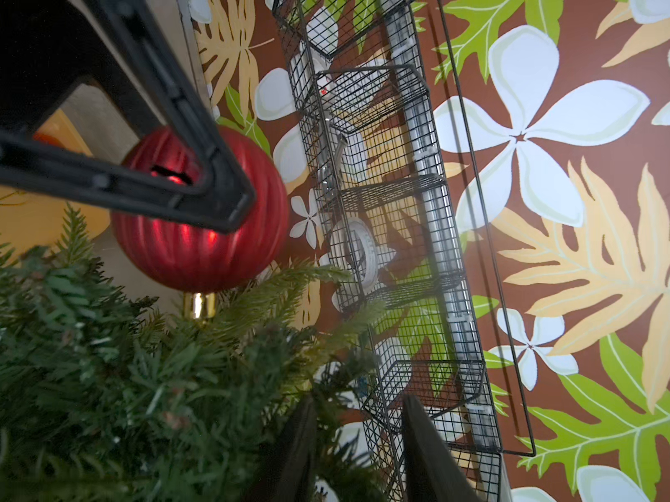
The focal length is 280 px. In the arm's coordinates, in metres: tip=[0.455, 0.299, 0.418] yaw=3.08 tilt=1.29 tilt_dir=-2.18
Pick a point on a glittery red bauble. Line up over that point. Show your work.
Glittery red bauble: at (197, 260)
Spot straight below the gripper: (324, 410)
Offset right in the picture ≈ -0.050 m
Offset up in the picture ≈ 0.038 m
Picture right, in the arm's axes = (cos(yaw), sin(yaw)) = (cos(3.08), sin(3.08)) = (-0.998, 0.062)
Picture up, in the arm's axes = (-sin(yaw), cos(yaw)) = (-0.062, -0.998)
Move = offset right × picture right + offset up × picture up = -0.050 × (-0.998, 0.062) + 0.038 × (-0.062, -0.998) = (0.048, -0.041) m
Goal = tip + move = (0.455, 0.299) + (0.048, -0.041) = (0.503, 0.258) m
Length of the move = √(0.048² + (-0.041)²) = 0.063 m
Lined up to begin with (within 0.02 m)? 0.063 ≥ 0.02, so no
